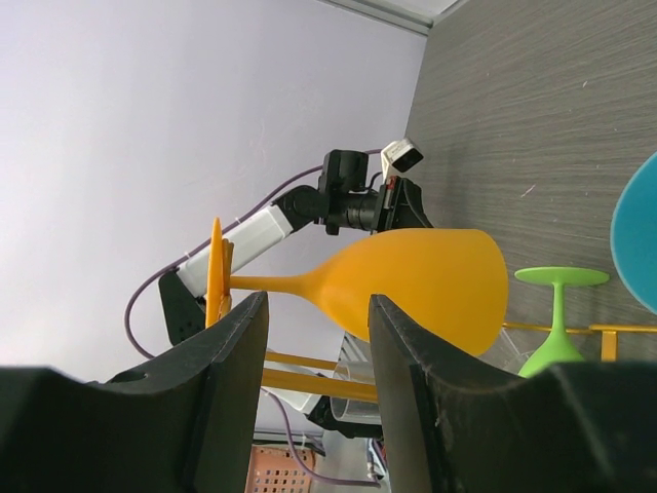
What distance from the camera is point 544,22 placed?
50.5 centimetres

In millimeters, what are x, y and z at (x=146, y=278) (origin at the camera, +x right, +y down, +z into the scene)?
(-383, 60, 870)

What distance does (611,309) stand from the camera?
1.161 ft

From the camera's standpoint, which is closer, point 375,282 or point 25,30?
point 375,282

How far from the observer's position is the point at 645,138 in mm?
353

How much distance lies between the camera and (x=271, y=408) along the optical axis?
0.964 metres

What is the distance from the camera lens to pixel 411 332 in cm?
10.0

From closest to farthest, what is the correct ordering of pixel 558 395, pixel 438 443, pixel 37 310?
pixel 558 395
pixel 438 443
pixel 37 310

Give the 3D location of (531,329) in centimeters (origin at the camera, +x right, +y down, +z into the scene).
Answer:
(22.5, 8.4, 43.3)

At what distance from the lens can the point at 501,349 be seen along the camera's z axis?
1.558ft

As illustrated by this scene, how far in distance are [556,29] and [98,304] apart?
934 millimetres

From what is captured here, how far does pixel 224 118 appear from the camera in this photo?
84.3 cm

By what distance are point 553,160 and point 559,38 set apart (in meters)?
0.156

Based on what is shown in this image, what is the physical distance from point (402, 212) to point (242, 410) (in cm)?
50.1

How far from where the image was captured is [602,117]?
399 millimetres

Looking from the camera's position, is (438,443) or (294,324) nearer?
(438,443)

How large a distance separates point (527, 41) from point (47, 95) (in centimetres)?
83.5

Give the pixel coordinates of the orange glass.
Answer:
(431,282)
